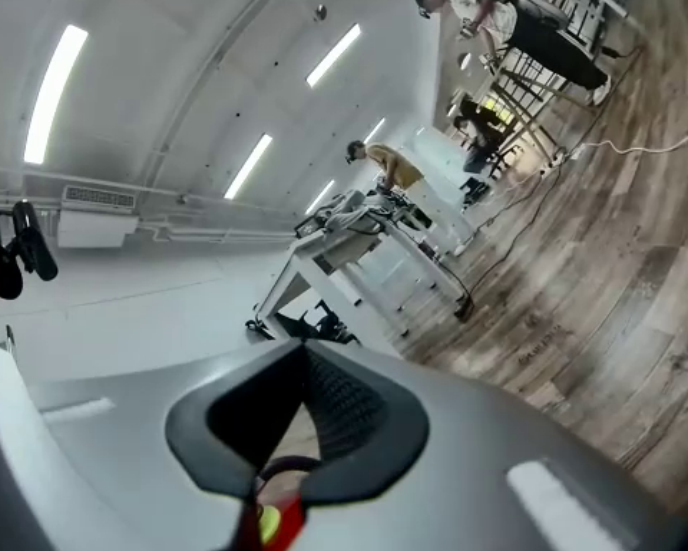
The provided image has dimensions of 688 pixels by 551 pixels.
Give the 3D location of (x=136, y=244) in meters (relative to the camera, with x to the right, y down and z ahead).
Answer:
(-2.983, -0.330, 2.282)

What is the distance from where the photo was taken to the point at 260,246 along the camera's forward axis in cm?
475.6

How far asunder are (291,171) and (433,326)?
479.4cm

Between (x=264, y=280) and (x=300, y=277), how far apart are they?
347.6cm

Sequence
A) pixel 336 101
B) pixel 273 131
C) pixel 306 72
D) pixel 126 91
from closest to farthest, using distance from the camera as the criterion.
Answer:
pixel 126 91, pixel 306 72, pixel 273 131, pixel 336 101

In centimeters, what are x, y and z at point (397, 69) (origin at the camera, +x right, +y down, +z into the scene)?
(151.4, -477.4, 380.0)

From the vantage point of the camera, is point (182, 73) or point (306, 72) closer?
point (182, 73)

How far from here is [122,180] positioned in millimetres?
1704

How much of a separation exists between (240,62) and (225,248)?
10.605 feet

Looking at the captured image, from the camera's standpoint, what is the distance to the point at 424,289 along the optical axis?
2.108 metres

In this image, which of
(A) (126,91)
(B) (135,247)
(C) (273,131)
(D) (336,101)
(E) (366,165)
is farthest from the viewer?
(E) (366,165)

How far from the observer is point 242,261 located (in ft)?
12.996

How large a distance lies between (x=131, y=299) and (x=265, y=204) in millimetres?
3823

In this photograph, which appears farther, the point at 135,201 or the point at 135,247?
the point at 135,247

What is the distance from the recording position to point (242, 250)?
421.4 centimetres

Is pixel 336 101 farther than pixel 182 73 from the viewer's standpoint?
Yes

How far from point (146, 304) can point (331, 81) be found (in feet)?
16.050

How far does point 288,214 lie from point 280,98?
10.569ft

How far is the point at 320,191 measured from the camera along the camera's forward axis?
5376mm

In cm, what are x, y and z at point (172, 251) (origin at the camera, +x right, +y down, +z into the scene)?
(-268.4, -28.5, 277.3)

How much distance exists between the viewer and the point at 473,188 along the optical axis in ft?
10.420

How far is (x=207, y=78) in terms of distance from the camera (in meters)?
1.547

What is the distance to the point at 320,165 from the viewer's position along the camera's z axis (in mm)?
5380
